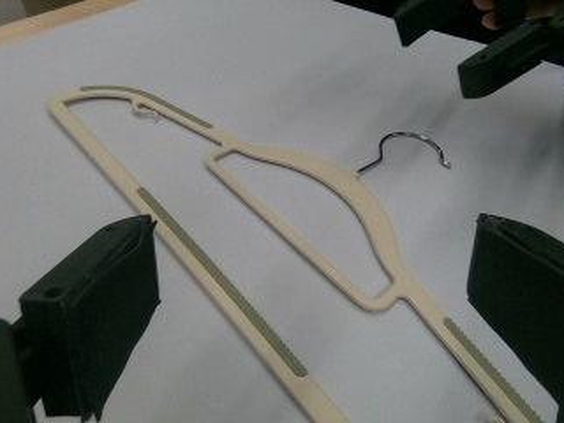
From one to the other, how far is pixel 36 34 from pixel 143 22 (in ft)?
0.351

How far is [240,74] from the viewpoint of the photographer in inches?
13.74

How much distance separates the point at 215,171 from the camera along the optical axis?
10.05 inches

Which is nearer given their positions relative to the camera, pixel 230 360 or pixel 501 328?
pixel 501 328

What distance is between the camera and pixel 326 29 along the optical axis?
42.7cm

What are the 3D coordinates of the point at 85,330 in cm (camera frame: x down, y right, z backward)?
(2.0, -3.4, -6.4)

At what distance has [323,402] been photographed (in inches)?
6.45

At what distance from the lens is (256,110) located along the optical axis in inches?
12.25

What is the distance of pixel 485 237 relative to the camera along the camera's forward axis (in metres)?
0.087

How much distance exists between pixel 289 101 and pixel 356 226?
5.60 inches

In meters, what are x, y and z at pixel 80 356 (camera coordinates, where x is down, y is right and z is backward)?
(0.025, -0.034, -0.063)

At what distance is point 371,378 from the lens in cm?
17.3

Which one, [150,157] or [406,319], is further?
[150,157]

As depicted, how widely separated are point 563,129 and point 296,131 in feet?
0.728

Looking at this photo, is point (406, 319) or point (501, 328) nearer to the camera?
point (501, 328)

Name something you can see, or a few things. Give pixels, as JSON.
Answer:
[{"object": "hanger", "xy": [314, 189]}]

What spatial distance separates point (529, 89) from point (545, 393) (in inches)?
11.62

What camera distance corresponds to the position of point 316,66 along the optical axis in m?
0.368
